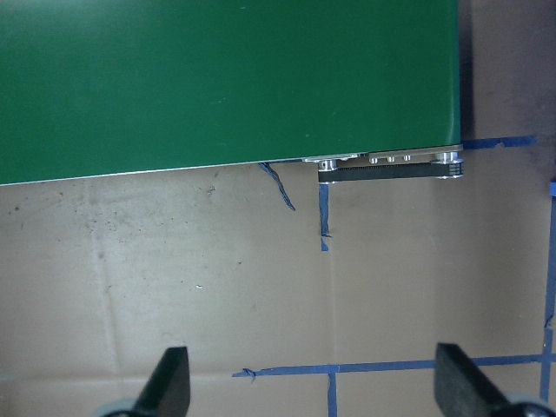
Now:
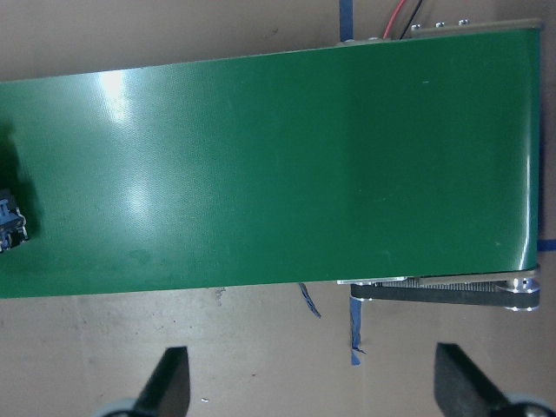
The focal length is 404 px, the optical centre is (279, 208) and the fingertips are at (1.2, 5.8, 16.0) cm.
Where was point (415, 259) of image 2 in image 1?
[366, 136]
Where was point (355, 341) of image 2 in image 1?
[324, 230]
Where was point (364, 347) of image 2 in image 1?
[331, 234]
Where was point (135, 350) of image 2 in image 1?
[138, 245]
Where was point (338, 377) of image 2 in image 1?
[310, 262]
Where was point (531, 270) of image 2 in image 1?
[456, 145]
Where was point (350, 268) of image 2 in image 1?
[315, 147]
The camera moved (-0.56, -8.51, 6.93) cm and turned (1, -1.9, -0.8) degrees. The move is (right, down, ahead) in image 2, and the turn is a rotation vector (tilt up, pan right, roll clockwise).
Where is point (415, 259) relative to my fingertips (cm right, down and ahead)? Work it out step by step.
Same point in image 1: (366, 136)
Lens distortion: small
Without the rotation = (366, 136) rotated by (-1, 1.9, 0.8) degrees = (381, 144)
Shift in y = 144 - 259 = -115 px
Pixels from centre = 144 - 208 = -64 px
Depth = (focal length * move down - pixels from centre * move ahead) / shift = (404 * (-8.51) - (-64) * 6.93) / (-115) = (-3438.04 - (-443.52)) / (-115) = -2994.52 / (-115) = 26.0 cm
Right of the camera = (x - centre x) * depth / focal length = (415 - 279) * 26.0 / 404 = 8.8 cm
Down from the camera = (y - centre y) * depth / focal length = (259 - 208) * 26.0 / 404 = 3.3 cm
Offset = (right, down, depth) - fingertips = (8.8, 3.3, 26.0) - (1.2, 5.8, 16.0) = (7.6, -2.5, 10.0) cm
Between the fingers? no
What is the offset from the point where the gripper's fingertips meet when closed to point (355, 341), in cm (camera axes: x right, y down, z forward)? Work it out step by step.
Same point in image 1: (324, 230)
Lens distortion: small
Without the rotation = (324, 230) rotated by (-1, 1.9, 0.8) degrees = (337, 238)
Shift in y = 238 - 341 = -103 px
Pixels from centre = 238 - 208 = 30 px
Depth = (focal length * move down - pixels from centre * move ahead) / shift = (404 * (-8.51) - 30 * 6.93) / (-103) = (-3438.04 - 207.9) / (-103) = -3645.94 / (-103) = 35.4 cm
Right of the camera = (x - centre x) * depth / focal length = (355 - 279) * 35.4 / 404 = 6.7 cm
Down from the camera = (y - centre y) * depth / focal length = (341 - 208) * 35.4 / 404 = 11.7 cm
Offset = (right, down, depth) - fingertips = (6.7, 11.7, 35.4) - (1.2, 5.8, 16.0) = (5.5, 5.9, 19.4) cm
Between the fingers? no
